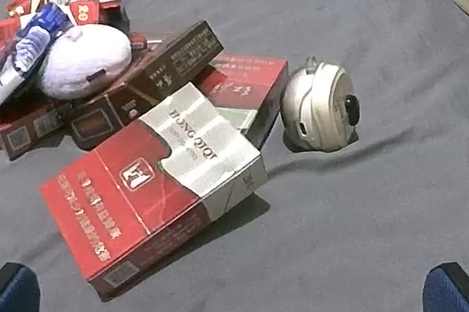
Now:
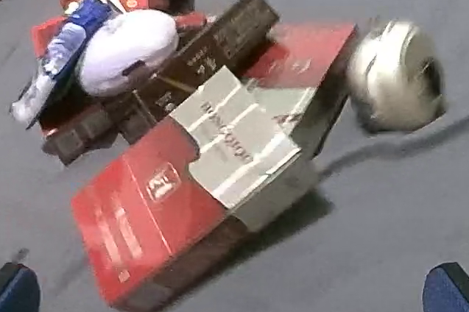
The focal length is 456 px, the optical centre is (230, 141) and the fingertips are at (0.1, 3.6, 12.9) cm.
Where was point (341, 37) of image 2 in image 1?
[275, 70]
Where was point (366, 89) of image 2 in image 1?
[299, 114]
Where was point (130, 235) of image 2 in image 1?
[108, 219]
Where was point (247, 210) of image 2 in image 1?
[213, 200]
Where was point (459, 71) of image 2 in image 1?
[371, 106]
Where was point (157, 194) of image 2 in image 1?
[132, 184]
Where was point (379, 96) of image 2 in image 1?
[310, 120]
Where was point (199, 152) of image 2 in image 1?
[171, 151]
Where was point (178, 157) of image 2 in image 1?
[150, 154]
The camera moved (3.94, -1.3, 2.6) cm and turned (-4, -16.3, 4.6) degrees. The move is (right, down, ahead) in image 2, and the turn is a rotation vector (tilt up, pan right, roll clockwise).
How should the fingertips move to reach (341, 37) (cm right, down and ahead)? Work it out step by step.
Same point in image 1: (275, 70)
Lens distortion: small
Corrected for the turn = (275, 70) rotated by (4, 16.3, -4.6) degrees = (407, 21)
Disparity in x = 407 - 341 = 66 px
Pixels from centre = 407 - 230 = 177 px
Depth = (focal length * move right - pixels from centre * move ahead) / disparity = (456 * 3.94 - 177 * 2.6) / 66 = (1796.64 - 460.2) / 66 = 1336.44 / 66 = 20.2 cm
Right of the camera: about 5.1 cm
Down from the camera: about -4.8 cm
From the fingertips = (right, down, depth) - fingertips = (5.1, -4.8, 20.2) - (0.1, 3.6, 12.9) = (5.0, -8.4, 7.3) cm
Is that point where the fingertips would close? no
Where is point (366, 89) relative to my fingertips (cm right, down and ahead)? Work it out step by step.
Same point in image 1: (299, 114)
Lens distortion: small
Corrected for the turn = (299, 114) rotated by (4, 16.3, -4.6) degrees = (439, 66)
Disparity in x = 439 - 366 = 73 px
Pixels from centre = 439 - 230 = 209 px
Depth = (focal length * move right - pixels from centre * move ahead) / disparity = (456 * 3.94 - 209 * 2.6) / 73 = (1796.64 - 543.4) / 73 = 1253.24 / 73 = 17.2 cm
Right of the camera = (x - centre x) * depth / focal length = (366 - 230) * 17.2 / 456 = 5.1 cm
Down from the camera = (y - centre y) * depth / focal length = (89 - 141) * 17.2 / 456 = -2.0 cm
From the fingertips = (right, down, depth) - fingertips = (5.1, -2.0, 17.2) - (0.1, 3.6, 12.9) = (5.0, -5.6, 4.3) cm
Is that point where the fingertips would close? no
